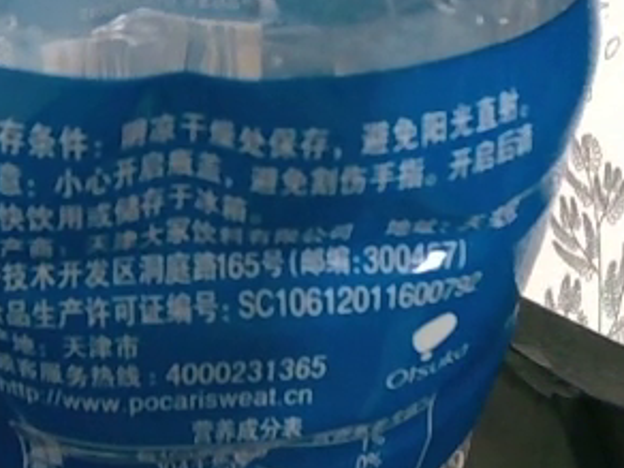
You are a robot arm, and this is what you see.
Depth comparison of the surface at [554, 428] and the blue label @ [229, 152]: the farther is the surface at [554, 428].
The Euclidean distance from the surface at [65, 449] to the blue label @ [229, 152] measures 1.0 inches.
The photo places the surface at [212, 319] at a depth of 2.2 inches.
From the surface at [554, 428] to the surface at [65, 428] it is 1.8 inches.
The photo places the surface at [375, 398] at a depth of 2.5 inches.
